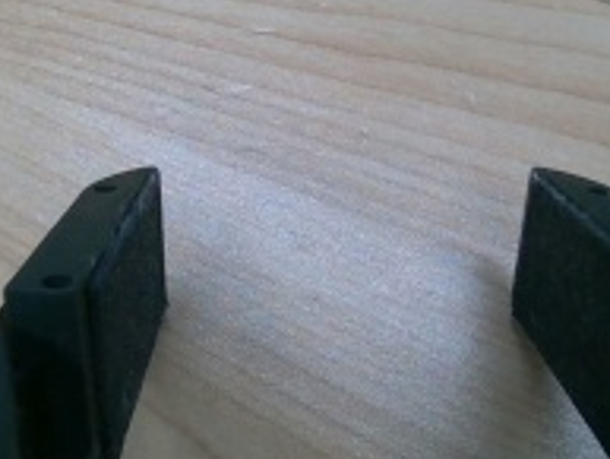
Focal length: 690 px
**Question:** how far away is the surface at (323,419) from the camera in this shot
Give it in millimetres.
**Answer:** Approx. 100 millimetres.

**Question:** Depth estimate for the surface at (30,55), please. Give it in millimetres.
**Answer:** Approx. 130 millimetres.

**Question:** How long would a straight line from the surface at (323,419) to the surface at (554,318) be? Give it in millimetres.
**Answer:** Approx. 36 millimetres.

